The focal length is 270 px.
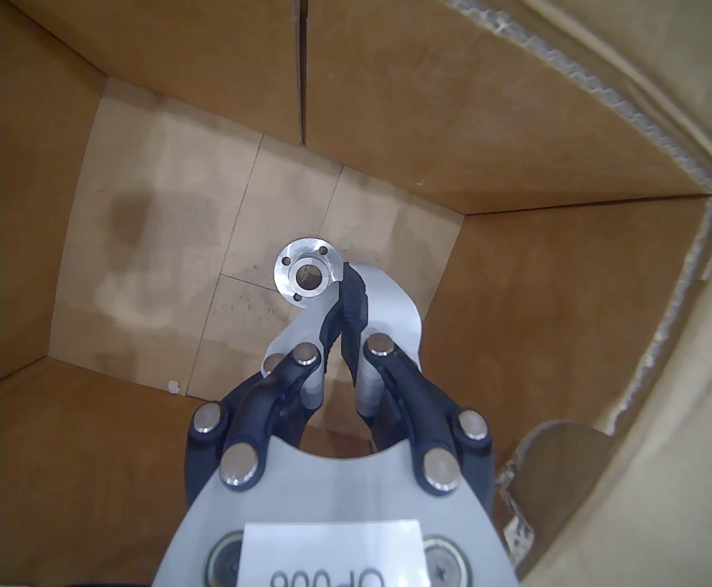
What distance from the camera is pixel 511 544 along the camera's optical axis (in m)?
0.099

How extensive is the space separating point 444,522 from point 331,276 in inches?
6.85

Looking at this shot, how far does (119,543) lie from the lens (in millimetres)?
114

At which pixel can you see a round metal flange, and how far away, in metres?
(304,277), 0.213 metres

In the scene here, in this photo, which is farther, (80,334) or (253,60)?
(80,334)

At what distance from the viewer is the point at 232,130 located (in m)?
0.189

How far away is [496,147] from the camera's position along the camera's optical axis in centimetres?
10.4

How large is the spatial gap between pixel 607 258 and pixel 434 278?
128 mm

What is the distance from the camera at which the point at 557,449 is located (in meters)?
0.101

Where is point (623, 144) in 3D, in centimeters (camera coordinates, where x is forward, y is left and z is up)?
(7.3, -8.6, 4.3)

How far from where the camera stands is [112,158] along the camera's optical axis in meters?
0.183

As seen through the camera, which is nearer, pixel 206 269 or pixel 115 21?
pixel 115 21

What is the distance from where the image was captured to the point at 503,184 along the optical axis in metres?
0.136

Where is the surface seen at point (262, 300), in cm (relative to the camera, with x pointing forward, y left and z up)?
(21.3, 6.7, -1.3)

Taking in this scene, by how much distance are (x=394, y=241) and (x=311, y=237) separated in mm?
66

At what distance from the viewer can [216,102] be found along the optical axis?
0.159 metres

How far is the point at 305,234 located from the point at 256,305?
2.70 inches

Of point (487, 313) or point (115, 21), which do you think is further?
point (487, 313)
